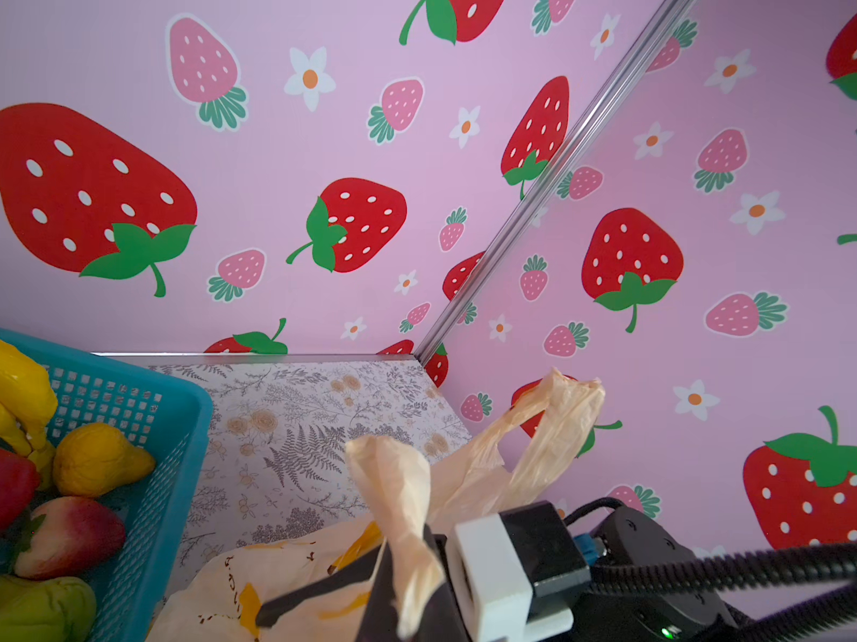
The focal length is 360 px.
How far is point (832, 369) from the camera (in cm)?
52.1
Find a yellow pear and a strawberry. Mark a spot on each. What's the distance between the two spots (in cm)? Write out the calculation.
Yellow pear: pixel (98, 463), depth: about 34.0 cm
Strawberry: pixel (101, 210), depth: about 40.2 cm
Offset in the image plane: about 24.9 cm
Depth offset = 40.2 - 34.0 = 6.2 cm
Distance = sqrt(offset in the image plane^2 + depth offset^2) = sqrt(24.9^2 + 6.2^2) = 25.7 cm
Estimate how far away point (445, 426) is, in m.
0.81
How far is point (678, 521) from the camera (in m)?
0.63
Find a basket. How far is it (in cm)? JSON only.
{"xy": [158, 408], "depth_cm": 39.4}
